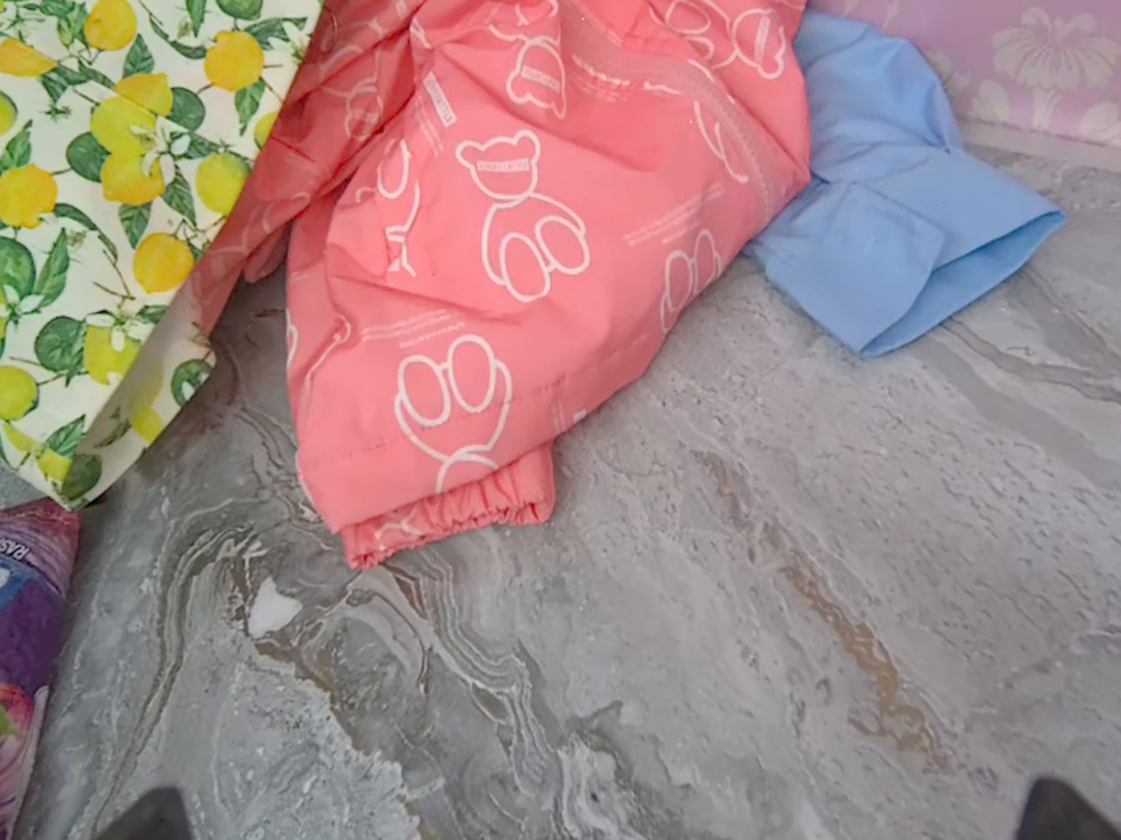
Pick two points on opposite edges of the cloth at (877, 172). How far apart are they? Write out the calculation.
Actual size: about 11.0 cm
Endpoints: (766, 272), (950, 109)
Size in the image = sqrt((950 - 766)^2 + (272 - 109)^2) = 246 px
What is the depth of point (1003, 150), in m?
0.404
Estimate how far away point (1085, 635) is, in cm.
26.6
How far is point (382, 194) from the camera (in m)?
0.356
